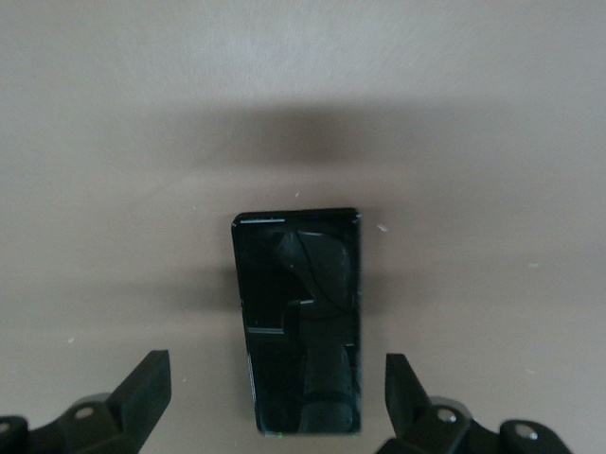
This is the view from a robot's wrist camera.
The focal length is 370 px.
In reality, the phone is 6.9 cm wide.
